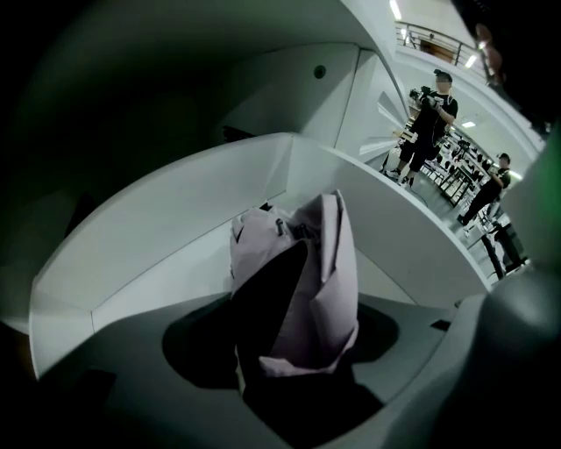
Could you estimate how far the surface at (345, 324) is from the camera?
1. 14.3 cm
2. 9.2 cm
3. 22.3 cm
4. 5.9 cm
4
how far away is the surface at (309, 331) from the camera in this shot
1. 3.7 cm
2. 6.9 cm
2
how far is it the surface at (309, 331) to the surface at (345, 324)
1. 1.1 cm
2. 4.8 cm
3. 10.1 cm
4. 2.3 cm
4
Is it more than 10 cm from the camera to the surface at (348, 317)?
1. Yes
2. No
2
